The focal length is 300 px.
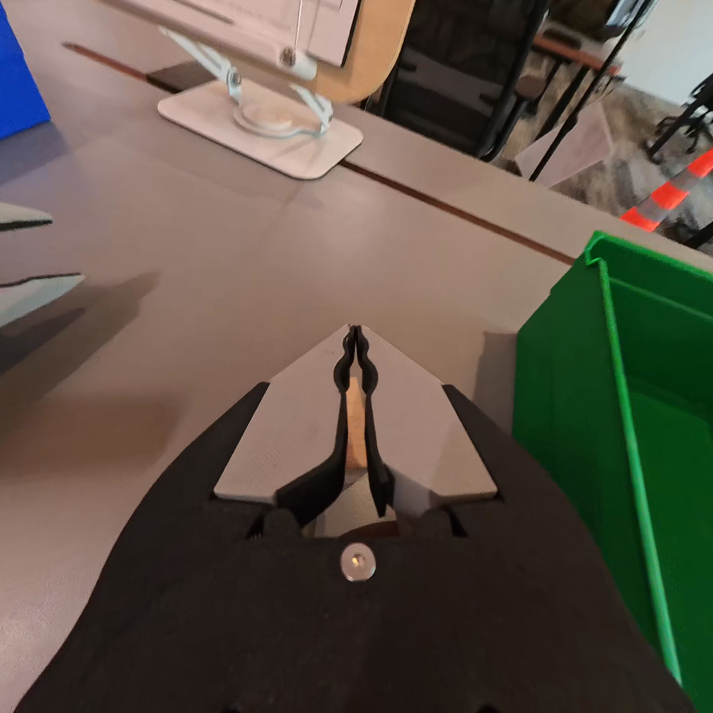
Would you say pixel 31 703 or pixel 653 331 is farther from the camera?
pixel 653 331

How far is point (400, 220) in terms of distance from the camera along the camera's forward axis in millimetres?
347

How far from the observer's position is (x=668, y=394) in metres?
0.280

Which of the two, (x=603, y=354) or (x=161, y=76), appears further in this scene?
(x=161, y=76)

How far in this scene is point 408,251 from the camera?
1.054ft

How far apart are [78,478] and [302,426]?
0.558 ft

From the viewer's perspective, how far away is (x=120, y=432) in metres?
0.181

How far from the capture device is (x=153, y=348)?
8.34 inches

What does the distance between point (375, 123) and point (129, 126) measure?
330 millimetres

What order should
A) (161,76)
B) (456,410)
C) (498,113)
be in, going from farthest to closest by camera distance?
(498,113) > (161,76) > (456,410)

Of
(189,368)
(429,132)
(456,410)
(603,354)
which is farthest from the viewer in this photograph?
(429,132)

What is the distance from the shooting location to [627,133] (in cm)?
330.0

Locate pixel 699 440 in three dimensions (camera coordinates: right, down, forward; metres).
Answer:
(0.298, 0.073, 0.259)

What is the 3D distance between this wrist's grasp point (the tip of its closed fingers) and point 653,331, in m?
0.262

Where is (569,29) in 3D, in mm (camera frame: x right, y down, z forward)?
(1166, -1784, 1634)

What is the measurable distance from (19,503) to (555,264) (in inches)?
19.69

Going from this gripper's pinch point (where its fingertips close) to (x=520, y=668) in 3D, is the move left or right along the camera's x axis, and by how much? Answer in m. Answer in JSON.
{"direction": "right", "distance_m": 0.022}

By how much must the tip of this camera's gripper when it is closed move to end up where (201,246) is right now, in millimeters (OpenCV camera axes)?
(-139, -85, 117)

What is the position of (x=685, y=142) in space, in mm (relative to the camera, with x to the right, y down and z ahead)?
(3866, -2514, 3513)

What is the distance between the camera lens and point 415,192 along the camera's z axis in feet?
1.263

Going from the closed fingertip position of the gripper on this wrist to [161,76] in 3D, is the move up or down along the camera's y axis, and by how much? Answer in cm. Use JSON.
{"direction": "up", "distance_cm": 37.3}

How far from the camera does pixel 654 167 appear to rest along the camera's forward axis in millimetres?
2901

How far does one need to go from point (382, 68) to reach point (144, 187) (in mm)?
245

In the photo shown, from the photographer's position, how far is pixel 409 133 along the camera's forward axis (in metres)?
0.471

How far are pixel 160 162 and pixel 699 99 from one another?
469.8cm

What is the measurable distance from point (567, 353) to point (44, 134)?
0.520 metres

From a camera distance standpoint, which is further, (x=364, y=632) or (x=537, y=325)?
(x=537, y=325)
